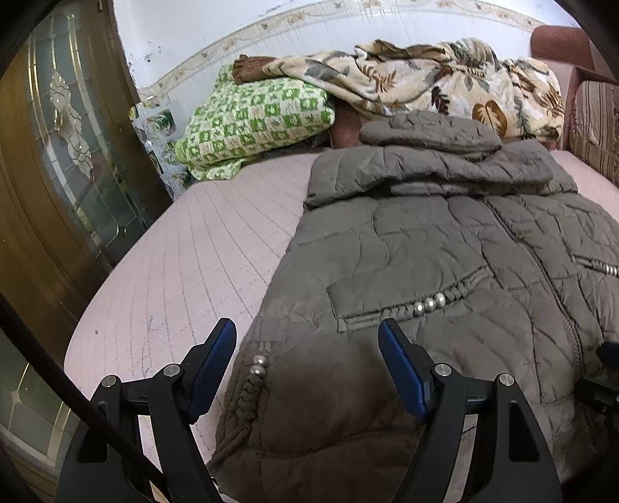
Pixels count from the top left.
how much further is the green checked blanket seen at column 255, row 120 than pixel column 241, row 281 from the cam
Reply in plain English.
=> The green checked blanket seen at column 255, row 120 is 26.2cm farther back.
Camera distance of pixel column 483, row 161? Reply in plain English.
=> Roughly 26.7cm.
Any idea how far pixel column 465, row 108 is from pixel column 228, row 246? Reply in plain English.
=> I'd say 68.3cm.
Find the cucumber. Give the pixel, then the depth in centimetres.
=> I don't see a cucumber.
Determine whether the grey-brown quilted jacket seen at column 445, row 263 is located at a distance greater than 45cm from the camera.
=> No
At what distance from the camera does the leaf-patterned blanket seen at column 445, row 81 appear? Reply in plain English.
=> Maybe 44.5cm.
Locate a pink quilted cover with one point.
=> column 186, row 263
